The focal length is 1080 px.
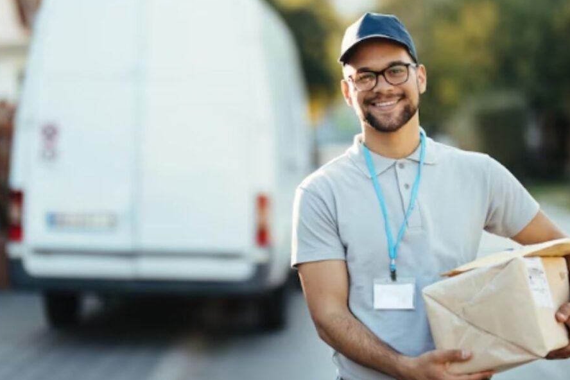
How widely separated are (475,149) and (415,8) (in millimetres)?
6626

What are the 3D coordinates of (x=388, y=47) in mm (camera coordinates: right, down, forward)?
(277, -383, 2911)

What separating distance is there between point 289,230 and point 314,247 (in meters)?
7.20

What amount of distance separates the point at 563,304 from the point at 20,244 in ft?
21.4

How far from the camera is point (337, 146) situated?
30.9 metres

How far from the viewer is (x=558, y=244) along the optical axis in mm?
2755

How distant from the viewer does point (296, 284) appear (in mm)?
13559

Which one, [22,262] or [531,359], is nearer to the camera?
[531,359]

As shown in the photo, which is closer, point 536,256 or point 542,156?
point 536,256

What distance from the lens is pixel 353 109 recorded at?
3.03m

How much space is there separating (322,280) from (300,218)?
0.18 metres

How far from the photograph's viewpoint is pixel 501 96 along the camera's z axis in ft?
99.1

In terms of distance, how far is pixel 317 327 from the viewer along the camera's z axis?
282 cm

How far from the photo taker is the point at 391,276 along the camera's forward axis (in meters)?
2.79

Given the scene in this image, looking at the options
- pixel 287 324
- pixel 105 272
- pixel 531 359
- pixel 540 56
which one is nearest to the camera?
pixel 531 359

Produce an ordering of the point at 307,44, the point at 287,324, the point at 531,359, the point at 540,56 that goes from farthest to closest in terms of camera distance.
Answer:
the point at 307,44
the point at 540,56
the point at 287,324
the point at 531,359

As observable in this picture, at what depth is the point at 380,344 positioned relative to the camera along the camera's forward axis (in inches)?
107

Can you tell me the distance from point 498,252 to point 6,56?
61.6ft

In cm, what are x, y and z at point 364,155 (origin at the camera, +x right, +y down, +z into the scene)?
(22, -9, 292)

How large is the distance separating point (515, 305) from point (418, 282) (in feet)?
0.94

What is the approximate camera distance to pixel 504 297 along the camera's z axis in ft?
8.61

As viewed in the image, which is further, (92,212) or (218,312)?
(218,312)

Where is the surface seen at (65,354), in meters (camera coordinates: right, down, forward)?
(-1.76, 1.32, 8.70)
